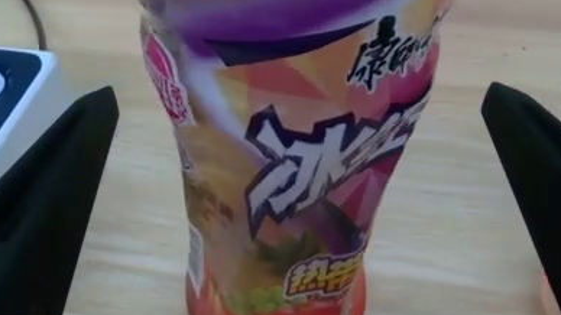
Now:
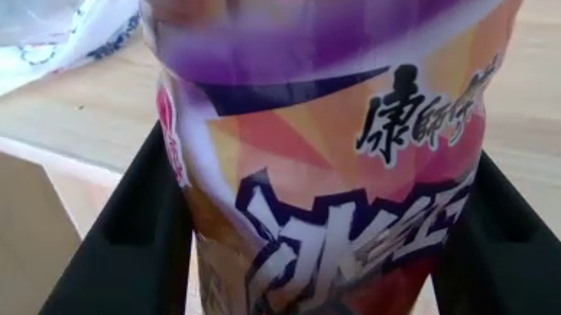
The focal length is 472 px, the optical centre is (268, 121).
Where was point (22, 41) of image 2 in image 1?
out of view
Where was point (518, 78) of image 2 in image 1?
hidden
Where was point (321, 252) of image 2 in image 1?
moved
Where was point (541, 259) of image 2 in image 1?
on the gripper
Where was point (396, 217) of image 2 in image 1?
on the gripper
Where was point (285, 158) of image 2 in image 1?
moved
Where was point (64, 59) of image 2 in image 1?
out of view
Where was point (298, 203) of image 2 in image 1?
moved
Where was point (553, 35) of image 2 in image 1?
hidden
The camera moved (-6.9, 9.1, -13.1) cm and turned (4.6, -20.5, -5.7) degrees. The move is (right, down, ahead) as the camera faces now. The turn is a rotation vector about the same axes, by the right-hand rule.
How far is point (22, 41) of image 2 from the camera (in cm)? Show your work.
Match in image 1: out of view, so can't triangulate
Estimated depth ≈ 54.8 cm
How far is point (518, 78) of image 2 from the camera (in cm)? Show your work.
Match in image 1: hidden, so can't triangulate
Estimated depth ≈ 33.0 cm
